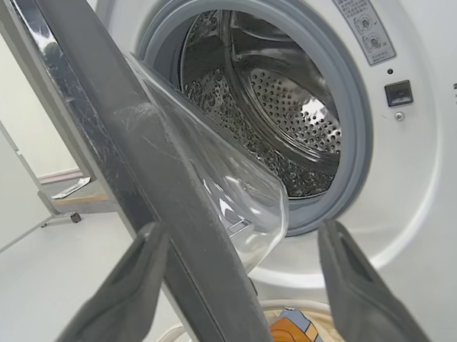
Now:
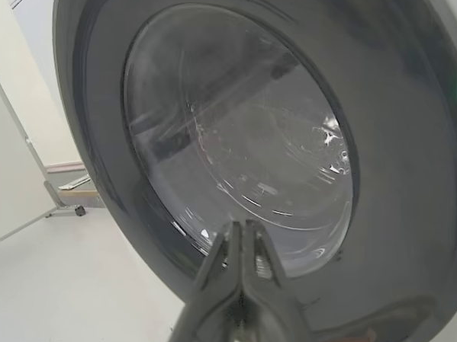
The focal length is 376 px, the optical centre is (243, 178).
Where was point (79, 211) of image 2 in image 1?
[75, 218]
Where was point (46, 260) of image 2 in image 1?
[49, 266]
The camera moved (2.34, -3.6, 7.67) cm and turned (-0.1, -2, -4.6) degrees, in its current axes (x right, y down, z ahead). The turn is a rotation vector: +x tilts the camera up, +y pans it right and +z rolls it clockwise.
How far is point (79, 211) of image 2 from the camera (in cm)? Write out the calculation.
Same point in image 1: (75, 218)
Lens distortion: small
Corrected for the turn = (75, 218) rotated by (0.1, 2, 4.6) degrees = (88, 204)
Disparity in x = 88 - 79 = 9 px, too small to triangulate
Depth ≈ 210.1 cm
